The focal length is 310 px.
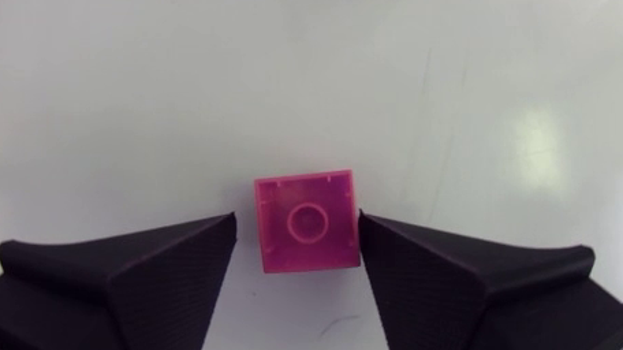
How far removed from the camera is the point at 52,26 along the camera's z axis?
0.438 feet

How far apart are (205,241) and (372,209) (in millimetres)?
65

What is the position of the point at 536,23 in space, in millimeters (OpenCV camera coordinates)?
(117, -72, 114)

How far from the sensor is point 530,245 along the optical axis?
0.368 ft

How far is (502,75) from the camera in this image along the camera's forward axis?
0.115 metres

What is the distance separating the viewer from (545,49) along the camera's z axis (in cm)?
11.3

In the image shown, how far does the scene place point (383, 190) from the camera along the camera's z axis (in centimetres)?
11.8

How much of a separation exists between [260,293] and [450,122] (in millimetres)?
104

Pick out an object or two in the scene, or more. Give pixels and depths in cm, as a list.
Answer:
- red brick [308,220]: 9.9 cm

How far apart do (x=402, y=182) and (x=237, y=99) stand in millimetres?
75

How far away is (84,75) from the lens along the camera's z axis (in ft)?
0.425

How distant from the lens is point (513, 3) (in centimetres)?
11.5

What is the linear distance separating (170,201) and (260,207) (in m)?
0.052

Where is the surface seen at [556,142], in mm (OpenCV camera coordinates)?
(116, -11, 112)

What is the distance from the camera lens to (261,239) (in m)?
0.098
